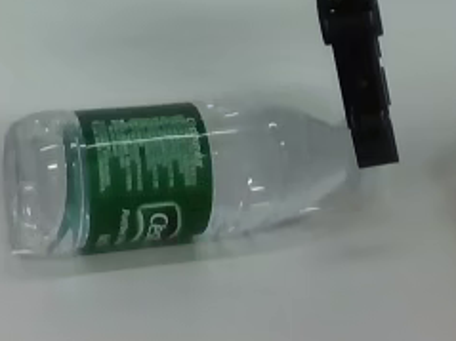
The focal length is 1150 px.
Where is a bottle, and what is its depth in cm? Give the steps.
Location: (100, 180)
Edge pixels: (176, 105), (184, 240)
Size in pixels = sqrt((184 - 176)^2 + (240 - 105)^2) = 135 px
Physical size ≈ 5.8 cm
Distance = focal length * physical size / size in pixels = 1150 * 5.8 / 135 = 49.4 cm
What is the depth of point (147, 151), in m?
0.489
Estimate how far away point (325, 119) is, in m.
0.651
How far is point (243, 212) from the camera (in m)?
0.509
